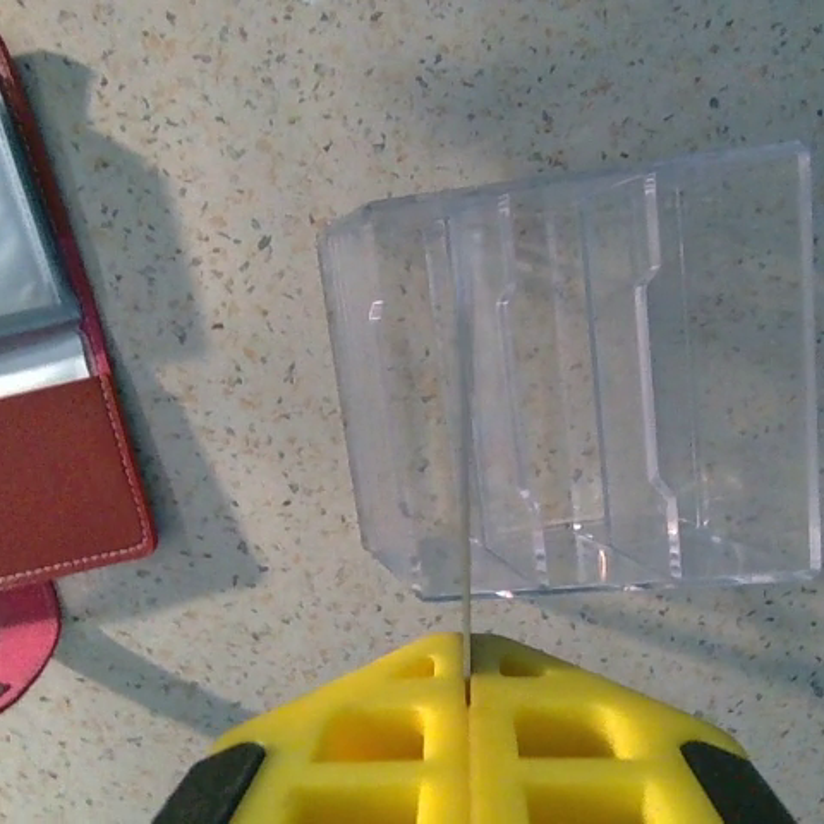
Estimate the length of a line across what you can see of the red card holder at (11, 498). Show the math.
Actual size ~ 16.9 cm
Opposite edges: (31, 107), (31, 684)
Size in pixels = 684 - 107 = 577 px
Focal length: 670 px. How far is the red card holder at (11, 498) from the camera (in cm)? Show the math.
Depth = focal length * actual size / size in pixels = 670 * 16.9 / 577 = 19.6 cm
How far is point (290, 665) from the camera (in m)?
0.23
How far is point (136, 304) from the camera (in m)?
0.20
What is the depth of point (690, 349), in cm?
21.6
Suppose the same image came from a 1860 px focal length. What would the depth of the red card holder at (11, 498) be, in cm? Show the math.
Depth = focal length * actual size / size in pixels = 1860 * 16.9 / 577 = 54.5 cm
